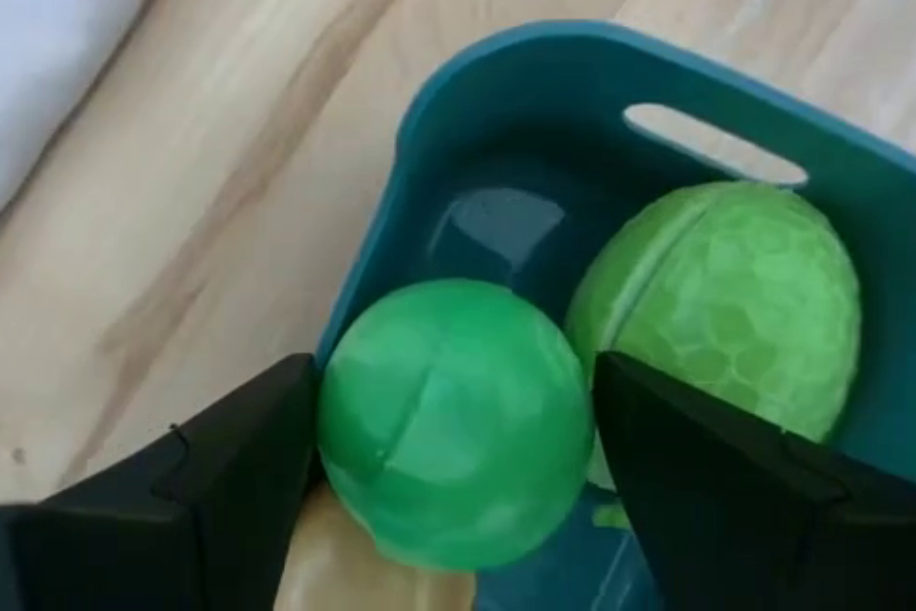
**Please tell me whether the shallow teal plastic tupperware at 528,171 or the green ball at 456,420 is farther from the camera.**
the shallow teal plastic tupperware

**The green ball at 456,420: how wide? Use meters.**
0.040 meters

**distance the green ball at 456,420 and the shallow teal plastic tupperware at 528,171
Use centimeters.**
7.1 centimeters

